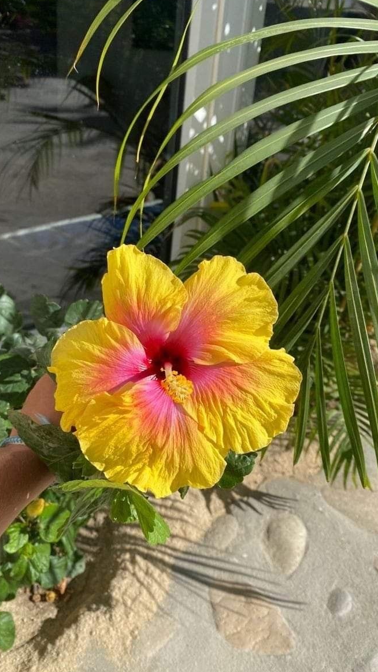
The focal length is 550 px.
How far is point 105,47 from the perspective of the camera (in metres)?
0.58

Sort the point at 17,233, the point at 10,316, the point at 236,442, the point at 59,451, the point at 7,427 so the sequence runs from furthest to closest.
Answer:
the point at 17,233
the point at 10,316
the point at 7,427
the point at 59,451
the point at 236,442

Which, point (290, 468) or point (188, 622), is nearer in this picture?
point (188, 622)

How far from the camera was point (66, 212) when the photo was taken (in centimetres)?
159

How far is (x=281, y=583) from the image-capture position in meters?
1.43

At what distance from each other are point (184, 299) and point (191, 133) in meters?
1.24

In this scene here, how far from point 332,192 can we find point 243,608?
1.09 m

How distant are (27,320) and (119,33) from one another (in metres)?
0.83

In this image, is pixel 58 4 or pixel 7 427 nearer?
pixel 7 427

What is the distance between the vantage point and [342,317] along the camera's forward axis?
1.69 meters

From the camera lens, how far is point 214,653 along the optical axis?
50.2 inches

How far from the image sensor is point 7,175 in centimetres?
137

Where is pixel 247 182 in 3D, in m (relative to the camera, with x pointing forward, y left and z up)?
(1.79, -0.19, 0.49)

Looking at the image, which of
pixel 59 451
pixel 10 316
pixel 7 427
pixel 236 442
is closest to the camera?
pixel 236 442

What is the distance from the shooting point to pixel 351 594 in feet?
4.63

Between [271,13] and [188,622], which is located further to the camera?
[271,13]

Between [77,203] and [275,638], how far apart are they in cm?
126

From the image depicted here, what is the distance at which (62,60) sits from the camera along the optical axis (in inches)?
51.3

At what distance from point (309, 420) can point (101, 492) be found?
48.3 inches

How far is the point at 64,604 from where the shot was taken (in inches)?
54.0

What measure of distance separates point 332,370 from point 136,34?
1.04 metres

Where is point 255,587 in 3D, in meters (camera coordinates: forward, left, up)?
(1.42, -0.17, -0.65)

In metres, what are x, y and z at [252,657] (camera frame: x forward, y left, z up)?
(1.28, -0.15, -0.74)
